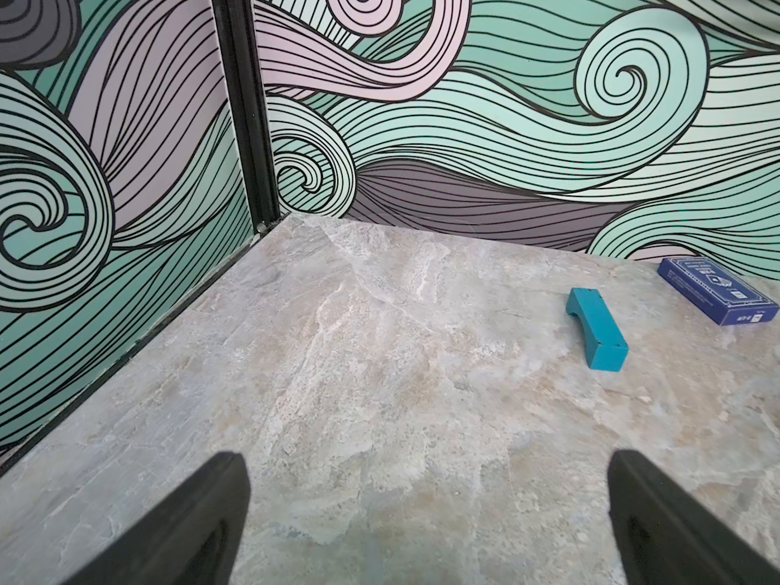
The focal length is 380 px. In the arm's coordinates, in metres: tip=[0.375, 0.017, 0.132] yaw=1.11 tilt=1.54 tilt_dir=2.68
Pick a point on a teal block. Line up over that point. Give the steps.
Teal block: at (606, 344)
Going straight down, the gripper lands: below the picture
Gap right in the picture ≈ 0.146 m
Gap up in the picture ≈ 0.169 m
Picture right, in the arm's axes = (cos(yaw), sin(yaw)) = (cos(1.11), sin(1.11)) = (0.445, 0.896)
Picture up, in the arm's axes = (-sin(yaw), cos(yaw)) = (-0.896, 0.445)
Move = gap right × picture right + gap up × picture up = 0.146 × (0.445, 0.896) + 0.169 × (-0.896, 0.445) = (-0.086, 0.206) m
Target = tip + move = (0.375, 0.017) + (-0.086, 0.206) = (0.289, 0.223) m
Length of the move = √((-0.086)² + 0.206²) = 0.223 m
Lined up before the move (within 0.02 m)? 0.223 ≥ 0.02, so no
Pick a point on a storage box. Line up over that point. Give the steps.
Storage box: at (728, 300)
Going straight down, the gripper lands: below the picture
Gap right in the picture ≈ 0.298 m
Gap up in the picture ≈ 0.239 m
Picture right, in the arm's axes = (cos(yaw), sin(yaw)) = (cos(1.11), sin(1.11)) = (0.445, 0.896)
Picture up, in the arm's axes = (-sin(yaw), cos(yaw)) = (-0.896, 0.445)
Move = gap right × picture right + gap up × picture up = 0.298 × (0.445, 0.896) + 0.239 × (-0.896, 0.445) = (-0.082, 0.373) m
Target = tip + move = (0.375, 0.017) + (-0.082, 0.373) = (0.293, 0.390) m
Length of the move = √((-0.082)² + 0.373²) = 0.382 m
Lined up before the move (within 0.02 m)? 0.382 ≥ 0.02, so no
